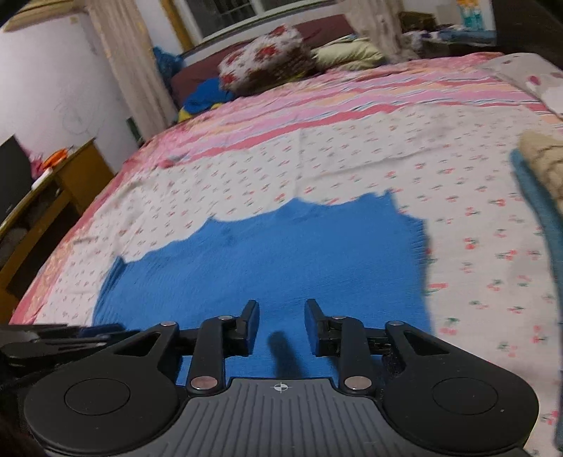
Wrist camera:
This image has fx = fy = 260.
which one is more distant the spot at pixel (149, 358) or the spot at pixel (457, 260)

spot at pixel (457, 260)

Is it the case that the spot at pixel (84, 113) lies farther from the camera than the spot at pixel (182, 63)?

no

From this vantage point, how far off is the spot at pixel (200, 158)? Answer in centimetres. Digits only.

61.4

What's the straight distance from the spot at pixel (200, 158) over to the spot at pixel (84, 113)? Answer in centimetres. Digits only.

197.2

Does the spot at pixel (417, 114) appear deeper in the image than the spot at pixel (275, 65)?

no

